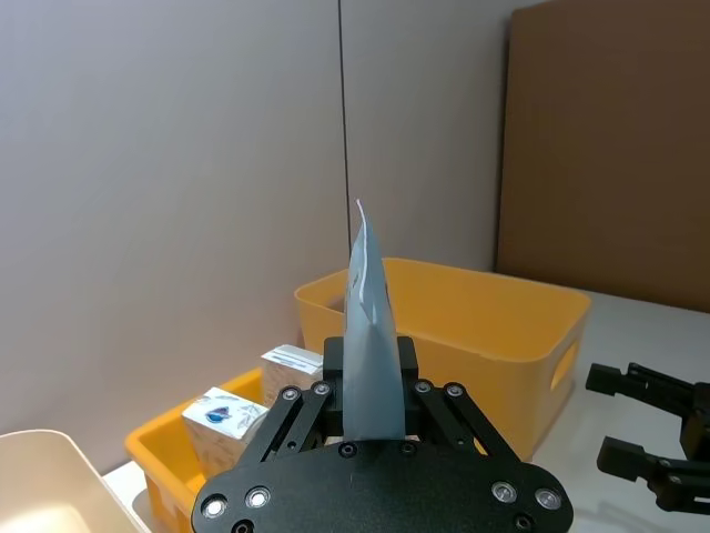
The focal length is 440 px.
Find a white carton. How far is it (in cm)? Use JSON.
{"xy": [223, 421], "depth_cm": 31.2}
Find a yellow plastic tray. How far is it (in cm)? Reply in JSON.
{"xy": [159, 444], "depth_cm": 36.3}
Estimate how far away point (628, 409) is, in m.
0.478
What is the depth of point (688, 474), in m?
0.214
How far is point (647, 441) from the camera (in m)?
0.429
